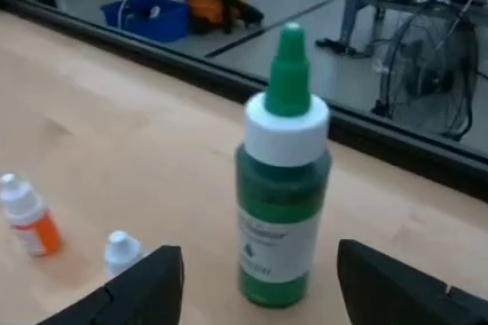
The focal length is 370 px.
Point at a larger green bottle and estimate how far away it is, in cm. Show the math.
Pixel: (284, 189)
Edge pixels: (235, 156), (329, 173)
Apparent size = sqrt((329 - 235)^2 + (173 - 156)^2) = 96 px
Actual size ≈ 3.4 cm
Depth = focal length * actual size / apparent size = 370 * 3.4 / 96 = 13.1 cm
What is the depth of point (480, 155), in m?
0.22
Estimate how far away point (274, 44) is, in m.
2.52
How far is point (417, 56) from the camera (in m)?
1.35
